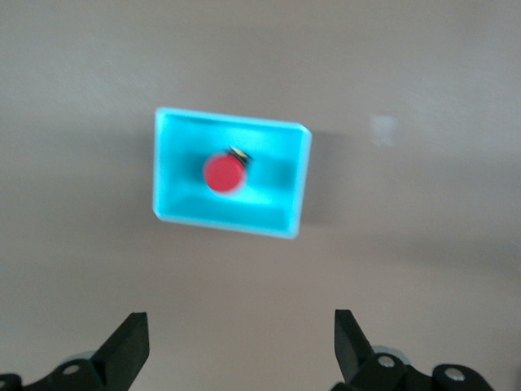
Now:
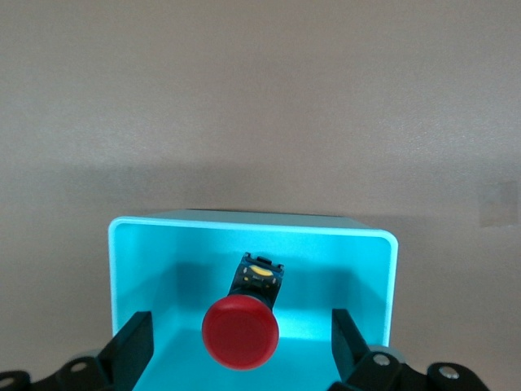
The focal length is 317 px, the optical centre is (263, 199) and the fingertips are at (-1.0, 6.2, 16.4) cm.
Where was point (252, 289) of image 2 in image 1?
[233, 155]
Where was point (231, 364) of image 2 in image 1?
[217, 189]
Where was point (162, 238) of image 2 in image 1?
[182, 132]
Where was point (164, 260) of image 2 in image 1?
[182, 147]
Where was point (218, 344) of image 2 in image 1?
[212, 179]
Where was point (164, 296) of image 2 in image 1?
[180, 170]
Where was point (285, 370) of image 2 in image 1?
[250, 214]
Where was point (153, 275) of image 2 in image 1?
[176, 153]
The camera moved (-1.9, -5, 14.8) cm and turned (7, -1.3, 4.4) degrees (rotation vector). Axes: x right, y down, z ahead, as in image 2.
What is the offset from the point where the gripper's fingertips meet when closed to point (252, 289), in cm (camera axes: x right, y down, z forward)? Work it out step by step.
Same point in image 1: (233, 155)
Lens distortion: small
Without the rotation = (233, 155) rotated by (-7, 1.3, -4.4) degrees = (239, 196)
Parallax in y = 196 - 289 = -93 px
Pixels from centre = 196 - 199 = -3 px
Depth = (focal length * move down - pixels from centre * move ahead) / parallax = (317 * (-5) - (-3) * 14.8) / (-93) = (-1585 - (-44.4)) / (-93) = -1540.6 / (-93) = 16.6 cm
Right of the camera = (x - centre x) * depth / focal length = (252 - 263) * 16.6 / 317 = -0.6 cm
Down from the camera = (y - centre y) * depth / focal length = (289 - 199) * 16.6 / 317 = 4.7 cm
From the fingertips = (right, down, depth) - fingertips = (-0.6, 4.7, 16.6) - (-1.0, 6.2, 16.4) = (0.4, -1.5, 0.2) cm
Between the fingers? maybe
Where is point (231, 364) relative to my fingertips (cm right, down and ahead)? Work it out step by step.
Same point in image 1: (217, 189)
Lens distortion: small
Without the rotation = (217, 189) rotated by (-7, 1.3, -4.4) degrees = (225, 231)
Parallax in y = 231 - 364 = -133 px
Pixels from centre = 231 - 199 = 32 px
Depth = (focal length * move down - pixels from centre * move ahead) / parallax = (317 * (-5) - 32 * 14.8) / (-133) = (-1585 - 473.6) / (-133) = -2058.6 / (-133) = 15.5 cm
Right of the camera = (x - centre x) * depth / focal length = (231 - 263) * 15.5 / 317 = -1.6 cm
Down from the camera = (y - centre y) * depth / focal length = (364 - 199) * 15.5 / 317 = 8.1 cm
From the fingertips = (right, down, depth) - fingertips = (-1.6, 8.1, 15.5) - (-1.0, 6.2, 16.4) = (-0.6, 1.9, -0.9) cm
Between the fingers? maybe
